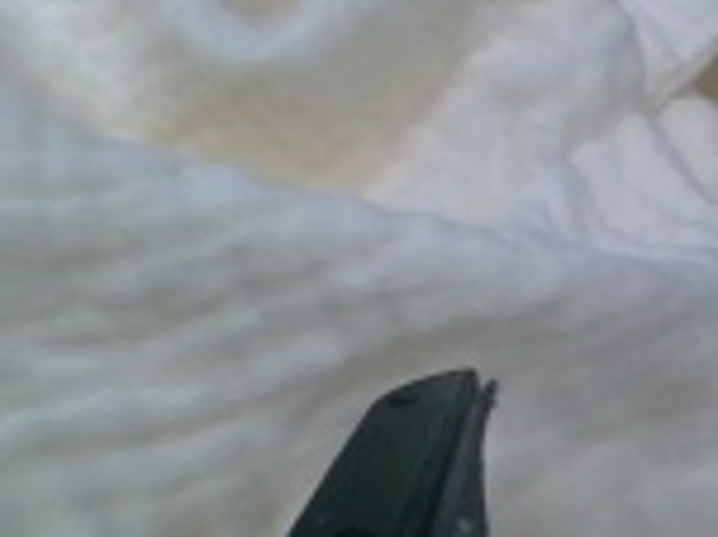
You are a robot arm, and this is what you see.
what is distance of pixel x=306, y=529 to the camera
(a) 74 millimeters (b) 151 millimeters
a
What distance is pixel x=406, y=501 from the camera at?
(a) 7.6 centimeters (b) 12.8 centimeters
a
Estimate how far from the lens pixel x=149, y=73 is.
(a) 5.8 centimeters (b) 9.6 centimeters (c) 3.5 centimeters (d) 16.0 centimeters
d
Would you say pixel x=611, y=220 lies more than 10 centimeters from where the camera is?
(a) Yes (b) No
a
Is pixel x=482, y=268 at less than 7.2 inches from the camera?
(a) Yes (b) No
a
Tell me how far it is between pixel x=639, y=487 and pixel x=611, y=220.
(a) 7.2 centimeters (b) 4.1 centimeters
b
